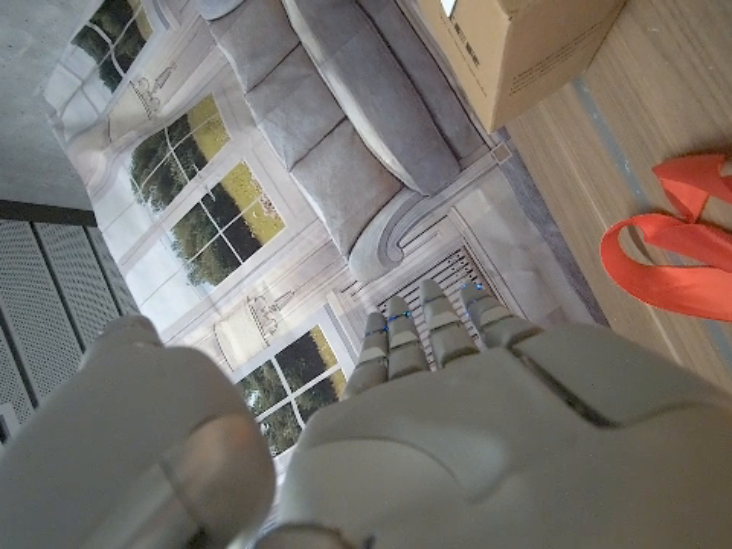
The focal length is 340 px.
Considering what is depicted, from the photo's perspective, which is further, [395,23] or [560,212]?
[395,23]

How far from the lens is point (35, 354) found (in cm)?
113.6

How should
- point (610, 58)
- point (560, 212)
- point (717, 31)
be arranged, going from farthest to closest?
point (560, 212) → point (610, 58) → point (717, 31)

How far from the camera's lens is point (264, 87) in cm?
68.8

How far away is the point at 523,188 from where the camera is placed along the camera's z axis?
57.9 centimetres

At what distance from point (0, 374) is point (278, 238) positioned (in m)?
1.086

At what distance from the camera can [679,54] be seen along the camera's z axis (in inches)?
8.01

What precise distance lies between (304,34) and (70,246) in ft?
4.904

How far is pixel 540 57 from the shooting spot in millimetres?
218

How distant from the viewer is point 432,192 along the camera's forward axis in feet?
2.007

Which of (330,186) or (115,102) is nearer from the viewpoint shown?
(330,186)

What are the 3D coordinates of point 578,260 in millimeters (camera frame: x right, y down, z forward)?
(333, -20, 546)

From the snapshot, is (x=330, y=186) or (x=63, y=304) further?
(x=63, y=304)

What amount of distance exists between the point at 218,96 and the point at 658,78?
751mm

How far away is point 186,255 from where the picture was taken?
29.12 inches

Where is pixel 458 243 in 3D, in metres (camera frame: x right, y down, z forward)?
(0.161, -0.050, 0.605)

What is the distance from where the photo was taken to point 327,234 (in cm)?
67.5

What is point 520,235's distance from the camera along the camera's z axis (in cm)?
58.3

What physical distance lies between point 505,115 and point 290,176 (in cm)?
47.1

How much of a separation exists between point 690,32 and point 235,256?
0.702 metres

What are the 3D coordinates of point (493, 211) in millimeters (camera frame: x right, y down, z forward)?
(216, -98, 591)

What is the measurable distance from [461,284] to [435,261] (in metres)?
0.058

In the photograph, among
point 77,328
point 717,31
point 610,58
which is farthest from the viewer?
point 77,328
